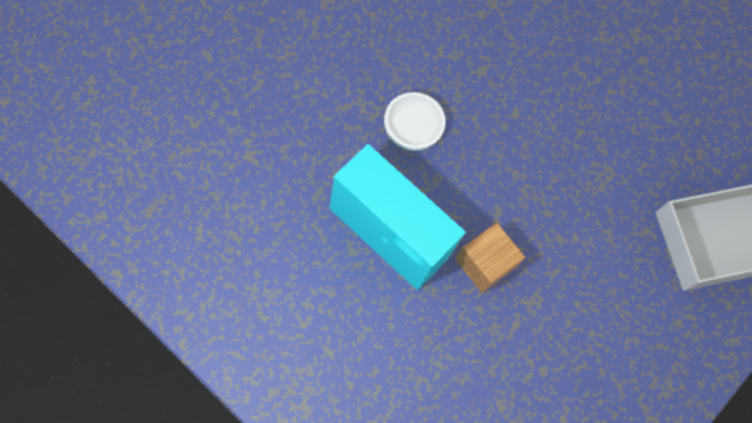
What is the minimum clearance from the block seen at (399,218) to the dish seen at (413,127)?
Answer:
~5.5 centimetres
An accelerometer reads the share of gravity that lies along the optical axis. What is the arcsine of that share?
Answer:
~71°
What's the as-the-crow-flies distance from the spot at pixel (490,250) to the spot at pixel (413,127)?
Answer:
~18.5 centimetres
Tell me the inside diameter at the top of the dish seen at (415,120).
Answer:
~6.4 centimetres
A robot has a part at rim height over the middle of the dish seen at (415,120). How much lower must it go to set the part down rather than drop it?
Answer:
~2.0 centimetres
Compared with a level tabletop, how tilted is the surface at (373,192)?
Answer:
~0°
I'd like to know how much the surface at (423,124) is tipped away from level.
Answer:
~1°
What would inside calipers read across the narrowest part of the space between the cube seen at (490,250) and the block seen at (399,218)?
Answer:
~0.8 centimetres
